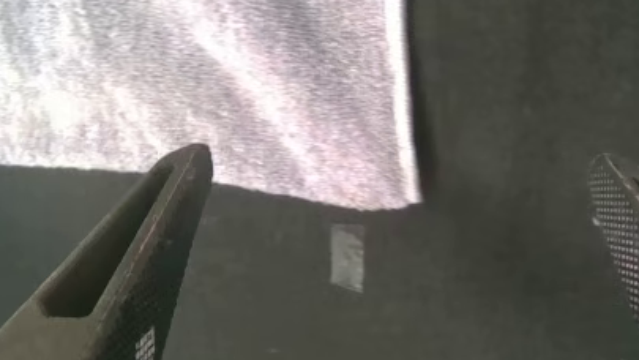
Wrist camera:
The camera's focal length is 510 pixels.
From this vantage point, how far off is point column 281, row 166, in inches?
8.3

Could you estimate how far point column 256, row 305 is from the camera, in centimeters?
23.9

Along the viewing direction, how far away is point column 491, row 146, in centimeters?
19.2

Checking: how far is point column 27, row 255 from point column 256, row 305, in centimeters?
12.2

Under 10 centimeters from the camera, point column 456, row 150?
No

